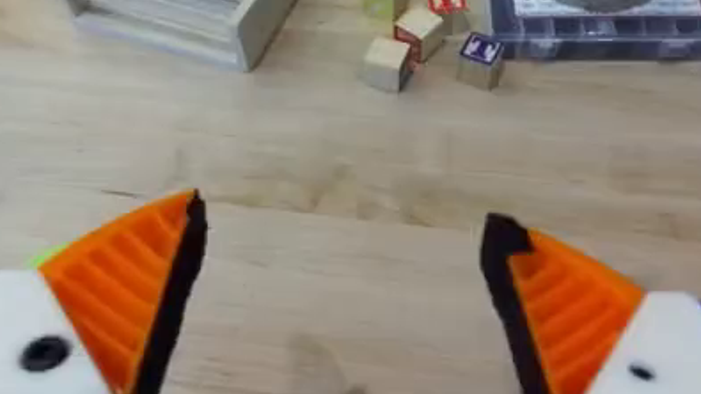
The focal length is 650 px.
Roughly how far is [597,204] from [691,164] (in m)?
0.08

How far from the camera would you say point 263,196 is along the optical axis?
489 mm

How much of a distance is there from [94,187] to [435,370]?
0.949 feet

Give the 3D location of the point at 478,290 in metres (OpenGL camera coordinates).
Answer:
(0.086, -0.063, -0.444)

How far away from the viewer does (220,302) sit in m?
0.45

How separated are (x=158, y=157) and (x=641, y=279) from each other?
0.36 meters

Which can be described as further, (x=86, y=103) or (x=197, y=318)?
(x=86, y=103)

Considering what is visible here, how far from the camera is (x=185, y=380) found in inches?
16.58

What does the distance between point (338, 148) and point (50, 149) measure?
232mm

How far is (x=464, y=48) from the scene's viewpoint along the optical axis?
1.687ft

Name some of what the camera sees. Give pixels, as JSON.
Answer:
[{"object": "clear box", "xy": [613, 29]}]

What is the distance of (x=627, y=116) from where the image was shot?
513 mm

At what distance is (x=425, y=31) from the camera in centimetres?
52.6

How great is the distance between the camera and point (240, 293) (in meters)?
0.45

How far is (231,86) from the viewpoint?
544 millimetres

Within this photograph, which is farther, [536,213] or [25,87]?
[25,87]

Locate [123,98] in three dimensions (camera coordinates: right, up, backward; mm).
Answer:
(-192, 83, -542)

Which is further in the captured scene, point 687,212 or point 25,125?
point 25,125
